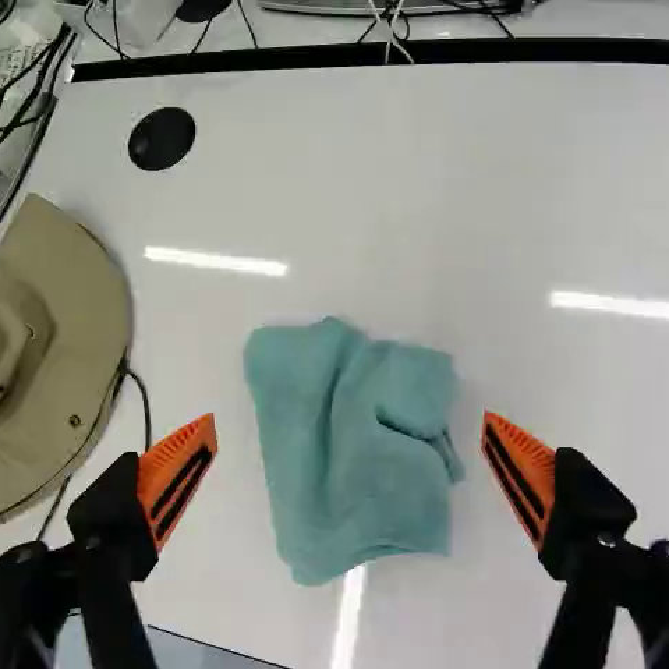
For the round black disc to reach the green towel @ (361, 460), which depth direction relative to the camera is needed: farther or closer?
A) closer
B) farther
A)
Which side of the green towel @ (361, 460) is the round black disc on in the image, left or right?
A) left
B) right
A)
Ignoring horizontal offset, is the round black disc down or up from the green towel @ (361, 460) in the frame?
A) up
B) down
A)
